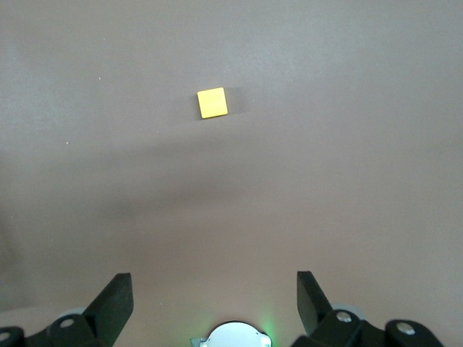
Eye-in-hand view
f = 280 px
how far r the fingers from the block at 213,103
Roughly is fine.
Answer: 42 centimeters.
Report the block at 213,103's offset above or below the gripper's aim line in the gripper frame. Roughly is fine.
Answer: 15 centimeters up.
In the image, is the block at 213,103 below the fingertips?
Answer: No.
